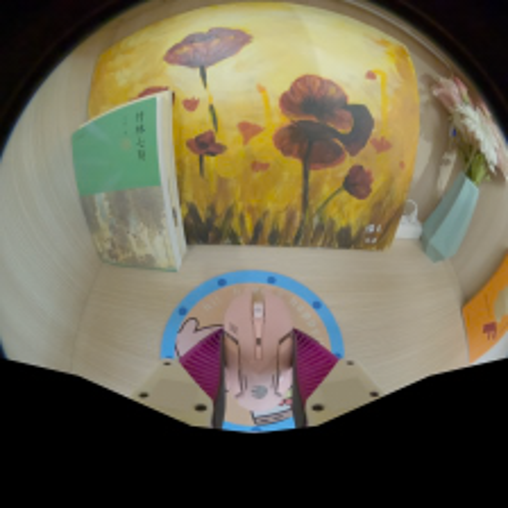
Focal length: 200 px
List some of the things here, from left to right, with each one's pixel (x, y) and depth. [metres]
green book: [125, 168]; 0.185 m
white power adapter: [409, 227]; 0.304 m

